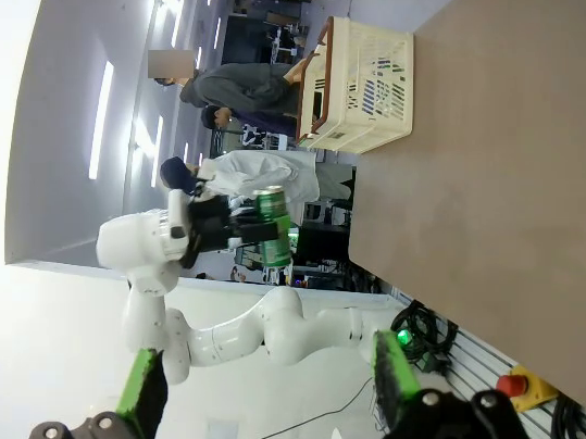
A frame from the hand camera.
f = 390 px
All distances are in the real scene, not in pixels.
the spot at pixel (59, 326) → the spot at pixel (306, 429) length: 1.5 meters
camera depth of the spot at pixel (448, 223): 0.7 meters
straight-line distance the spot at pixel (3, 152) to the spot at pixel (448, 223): 2.1 meters
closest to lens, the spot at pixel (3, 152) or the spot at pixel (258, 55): the spot at pixel (3, 152)
